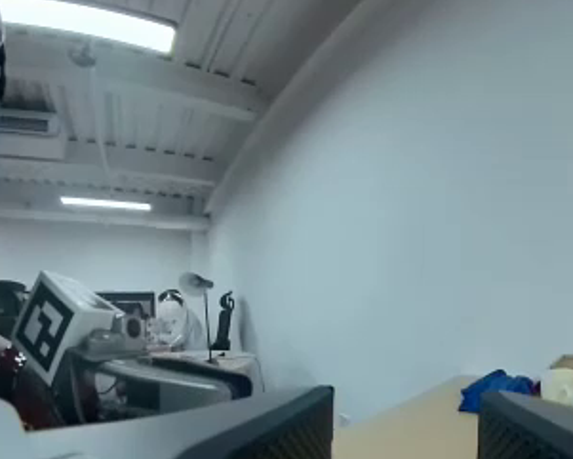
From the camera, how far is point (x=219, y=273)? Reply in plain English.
From the viewpoint of this photo, point (x=219, y=273) is 3.67 m away.

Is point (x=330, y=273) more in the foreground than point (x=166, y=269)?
yes

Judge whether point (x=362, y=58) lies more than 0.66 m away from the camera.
yes

